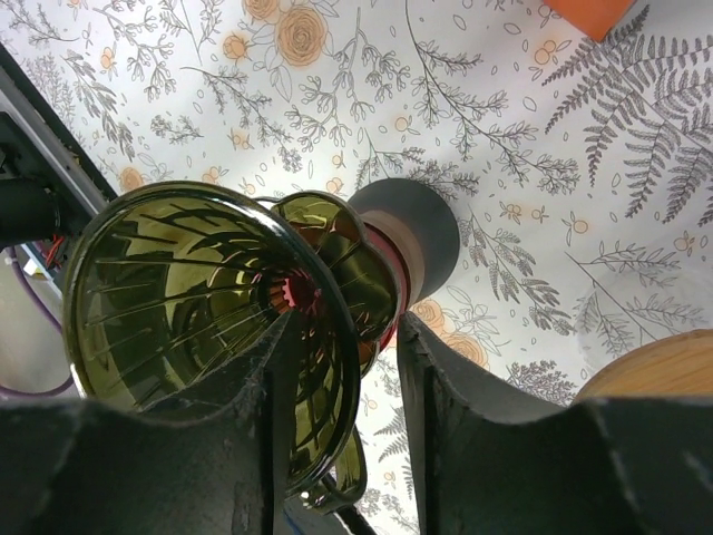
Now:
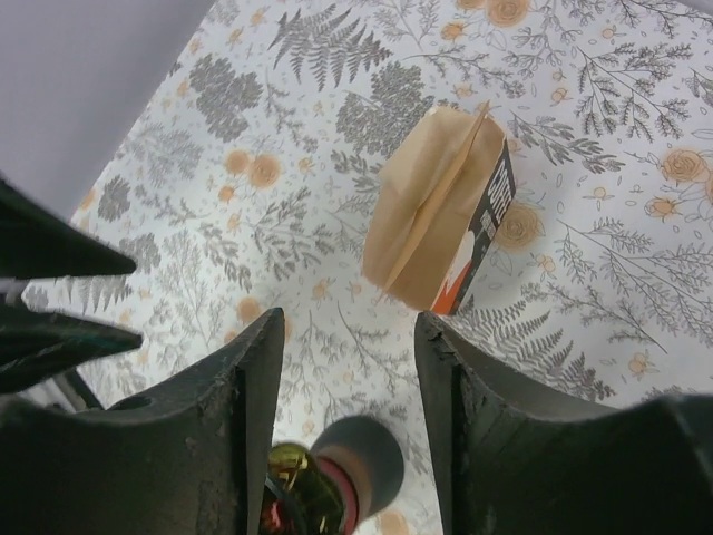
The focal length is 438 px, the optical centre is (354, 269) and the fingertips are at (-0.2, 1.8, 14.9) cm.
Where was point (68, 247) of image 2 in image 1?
out of view
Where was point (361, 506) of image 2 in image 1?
[411, 292]
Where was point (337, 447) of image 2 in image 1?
[383, 211]
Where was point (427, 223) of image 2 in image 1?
out of view
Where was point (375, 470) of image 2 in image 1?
[430, 250]
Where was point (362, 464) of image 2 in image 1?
[416, 237]
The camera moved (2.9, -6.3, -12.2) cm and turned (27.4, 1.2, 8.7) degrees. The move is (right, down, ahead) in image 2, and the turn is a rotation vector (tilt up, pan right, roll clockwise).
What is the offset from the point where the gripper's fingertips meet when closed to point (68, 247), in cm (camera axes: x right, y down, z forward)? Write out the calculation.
Match in image 1: out of view, so can't triangulate
Estimated depth ≈ 24.7 cm
Right of the camera ≈ -16.3 cm
Down from the camera ≈ -1.2 cm
Offset = (right, down, depth) - fingertips = (-16.3, -1.2, 24.7) - (-0.2, 1.8, 14.9) = (-16.1, -3.0, 9.8) cm
Between the fingers? no
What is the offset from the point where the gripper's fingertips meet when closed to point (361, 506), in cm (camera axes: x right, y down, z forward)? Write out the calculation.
Match in image 1: (411, 292)
Lens distortion: small
Corrected for the turn = (411, 292) rotated by (-27.4, -1.2, -8.7) degrees = (430, 514)
Disparity in x = 430 - 361 = 69 px
Pixels from centre = 430 - 354 = 76 px
Depth = (focal length × move right - pixels from centre × move ahead) / disparity = (438 × 2.9 - 76 × (-12.2)) / 69 = (1270.2 - (-927.2)) / 69 = 2197.4 / 69 = 31.8 cm
Right of the camera ≈ 0.5 cm
Down from the camera ≈ 17.4 cm
Offset = (right, down, depth) - fingertips = (0.5, 17.4, 31.8) - (-0.2, 1.8, 14.9) = (0.7, 15.6, 16.9) cm
Between the fingers? no
